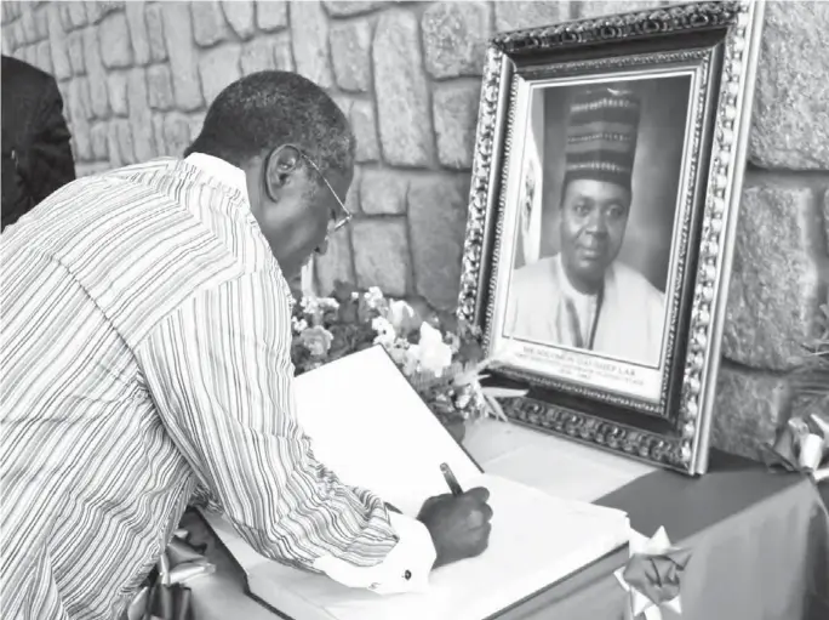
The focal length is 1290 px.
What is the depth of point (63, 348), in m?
1.494
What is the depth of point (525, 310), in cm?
208.3
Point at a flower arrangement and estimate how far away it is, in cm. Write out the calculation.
Pixel: (407, 343)
Endpoints: (296, 305), (521, 394)
Apparent span = √((521 - 296)² + (394 - 305)²) = 242 px
Real span ≈ 37.6 cm
Depth = focal length × real span / apparent span = 1290 × 37.6 / 242 = 200.4 cm
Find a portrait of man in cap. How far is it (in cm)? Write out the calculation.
Pixel: (592, 244)
Endpoints: (584, 348), (604, 86)
Apparent span = √((604 - 584)² + (348 - 86)²) = 263 px
Real span ≈ 40.1 cm
Depth = focal length × real span / apparent span = 1290 × 40.1 / 263 = 196.7 cm
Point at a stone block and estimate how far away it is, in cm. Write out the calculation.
Pixel: (771, 279)
Endpoints: (764, 367), (781, 187)
Apparent span = √((781 - 764)² + (367 - 187)²) = 181 px
Real span ≈ 26.3 cm
Depth = focal length × real span / apparent span = 1290 × 26.3 / 181 = 187.4 cm
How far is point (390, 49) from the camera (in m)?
2.441
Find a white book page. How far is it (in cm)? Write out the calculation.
Pixel: (378, 430)
Endpoints: (310, 371), (446, 490)
Apparent span = √((446 - 310)² + (490 - 371)²) = 181 px
Real span ≈ 25.0 cm
Depth = focal length × real span / apparent span = 1290 × 25.0 / 181 = 178.2 cm
